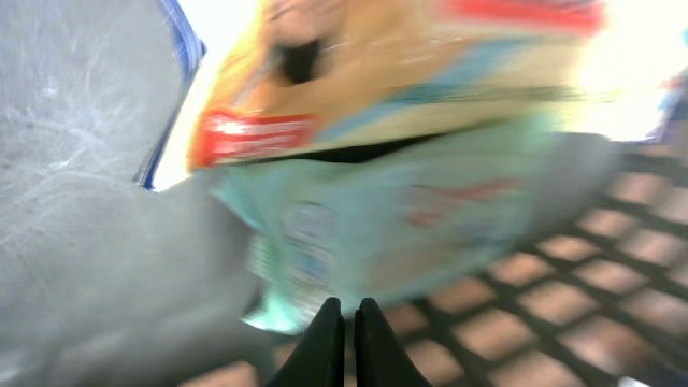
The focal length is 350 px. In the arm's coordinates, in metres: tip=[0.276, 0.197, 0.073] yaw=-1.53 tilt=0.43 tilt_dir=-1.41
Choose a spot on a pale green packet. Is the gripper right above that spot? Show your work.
Pale green packet: pixel (352, 251)
Spot straight below the gripper: (305, 256)
Error right in the picture ≈ 0.016 m
Error up in the picture ≈ 0.000 m
Picture right, in the arm's axes = (cos(yaw), sin(yaw)) = (cos(-1.53), sin(-1.53)) = (0.041, -0.999)
Picture up, in the arm's axes = (-sin(yaw), cos(yaw)) = (0.999, 0.041)
Move = error right × picture right + error up × picture up = 0.016 × (0.041, -0.999) + 0.000 × (0.999, 0.041) = (0.001, -0.016) m
Goal = tip + move = (0.276, 0.197) + (0.001, -0.016) = (0.277, 0.181) m
Distance to move = √(0.001² + (-0.016)²) = 0.016 m
Lined up (within 0.02 m)? 0.016 < 0.02, so yes
